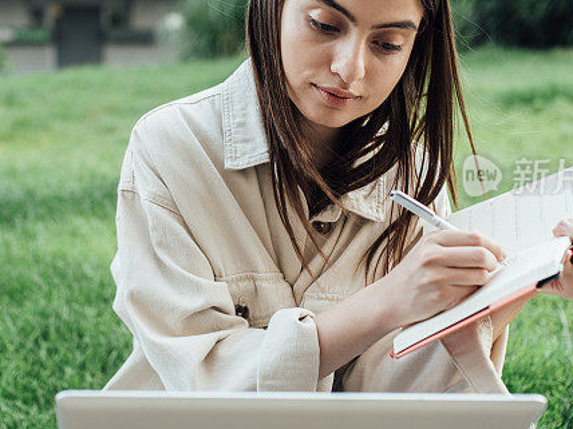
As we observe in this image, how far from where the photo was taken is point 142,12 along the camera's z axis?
55.7 ft

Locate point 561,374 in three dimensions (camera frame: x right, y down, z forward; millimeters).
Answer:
(597, 348, 1924)

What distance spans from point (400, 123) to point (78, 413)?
30.8 inches

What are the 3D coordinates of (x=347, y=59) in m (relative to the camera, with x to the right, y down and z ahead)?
(0.08, -0.20, 1.11)

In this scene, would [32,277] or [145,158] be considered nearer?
[145,158]

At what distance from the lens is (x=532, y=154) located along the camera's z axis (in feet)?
12.7

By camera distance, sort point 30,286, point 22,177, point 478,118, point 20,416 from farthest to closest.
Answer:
point 478,118, point 22,177, point 30,286, point 20,416

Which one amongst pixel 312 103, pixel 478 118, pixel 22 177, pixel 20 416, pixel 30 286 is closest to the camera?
pixel 312 103

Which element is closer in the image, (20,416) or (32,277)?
(20,416)

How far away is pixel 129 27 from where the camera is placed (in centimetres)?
1677

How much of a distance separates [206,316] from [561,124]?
11.6 feet

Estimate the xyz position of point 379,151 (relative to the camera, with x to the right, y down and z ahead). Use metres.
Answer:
(0.14, -0.10, 1.33)

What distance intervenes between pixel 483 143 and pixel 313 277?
10.1 feet

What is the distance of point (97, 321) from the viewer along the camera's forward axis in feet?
7.20

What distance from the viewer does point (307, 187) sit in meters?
1.27

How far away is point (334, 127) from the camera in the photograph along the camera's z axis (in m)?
1.31

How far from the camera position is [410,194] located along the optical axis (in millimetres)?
1378

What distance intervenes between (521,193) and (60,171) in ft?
10.0

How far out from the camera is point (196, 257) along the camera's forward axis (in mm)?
1167

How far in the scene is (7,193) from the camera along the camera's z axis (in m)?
3.54

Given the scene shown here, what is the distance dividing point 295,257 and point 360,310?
0.88ft

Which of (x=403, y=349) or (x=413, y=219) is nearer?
(x=403, y=349)

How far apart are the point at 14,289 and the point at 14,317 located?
0.70 feet
